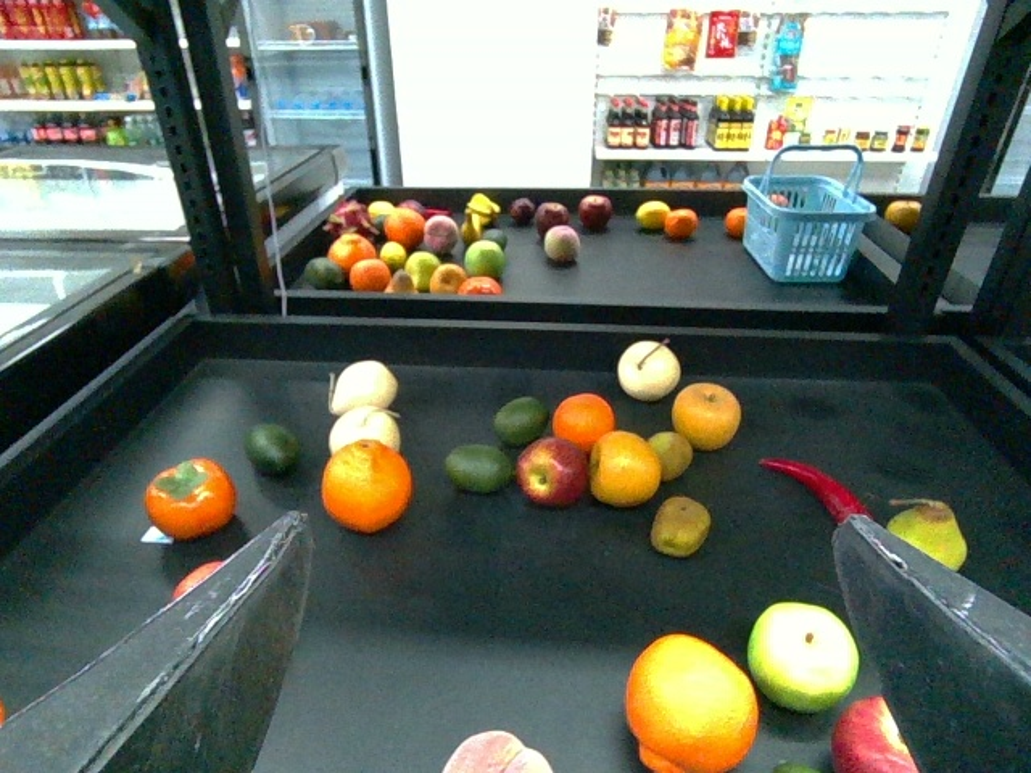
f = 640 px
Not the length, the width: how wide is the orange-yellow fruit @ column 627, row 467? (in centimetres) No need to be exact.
Best guess: 8cm.

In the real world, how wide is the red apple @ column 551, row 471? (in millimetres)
Somewhere near 80mm.

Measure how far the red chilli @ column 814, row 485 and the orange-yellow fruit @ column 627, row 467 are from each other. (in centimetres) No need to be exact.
Best guess: 23cm.

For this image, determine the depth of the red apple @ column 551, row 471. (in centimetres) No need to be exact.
Its depth is about 71cm.

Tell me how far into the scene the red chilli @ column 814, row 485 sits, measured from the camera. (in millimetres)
It's about 749mm away.

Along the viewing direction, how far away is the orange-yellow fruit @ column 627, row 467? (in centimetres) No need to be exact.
I'd estimate 71cm.

